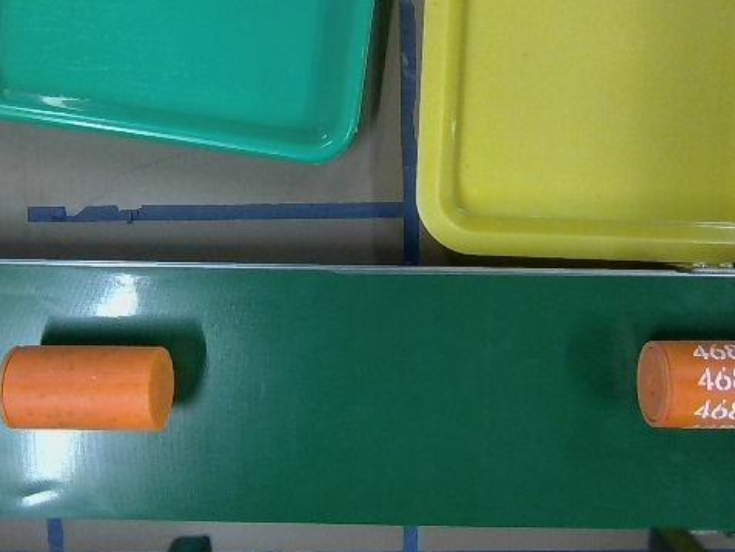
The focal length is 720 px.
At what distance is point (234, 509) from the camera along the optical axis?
0.41 meters

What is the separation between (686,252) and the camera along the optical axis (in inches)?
17.09

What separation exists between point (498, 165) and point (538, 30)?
86 mm

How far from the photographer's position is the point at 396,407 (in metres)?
0.40

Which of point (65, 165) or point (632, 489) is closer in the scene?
point (632, 489)

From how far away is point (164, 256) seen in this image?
0.47 metres

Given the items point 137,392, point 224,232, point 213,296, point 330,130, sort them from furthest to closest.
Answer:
point 224,232
point 330,130
point 213,296
point 137,392

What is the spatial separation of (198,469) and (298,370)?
0.271 feet

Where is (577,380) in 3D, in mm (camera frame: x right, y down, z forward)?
(118, 59, 401)

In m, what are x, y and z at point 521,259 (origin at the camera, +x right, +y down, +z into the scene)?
(0.098, -0.010, 0.456)

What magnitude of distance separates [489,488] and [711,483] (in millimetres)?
127

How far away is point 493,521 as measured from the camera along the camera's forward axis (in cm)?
40.9

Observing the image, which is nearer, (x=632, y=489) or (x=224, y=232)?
(x=632, y=489)

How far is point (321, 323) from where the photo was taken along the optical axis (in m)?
0.40

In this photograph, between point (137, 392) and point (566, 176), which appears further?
point (566, 176)

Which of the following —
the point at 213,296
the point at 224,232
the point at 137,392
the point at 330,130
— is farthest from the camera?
the point at 224,232

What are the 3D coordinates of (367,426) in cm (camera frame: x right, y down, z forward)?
(0.0, 8.5, 40.5)

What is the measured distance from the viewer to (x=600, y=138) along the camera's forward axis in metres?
0.45

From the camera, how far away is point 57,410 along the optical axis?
37.9cm

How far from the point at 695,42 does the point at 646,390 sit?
0.22 metres

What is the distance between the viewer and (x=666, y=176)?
0.46 m

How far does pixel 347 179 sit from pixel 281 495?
19.8 centimetres

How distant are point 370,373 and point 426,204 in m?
0.11
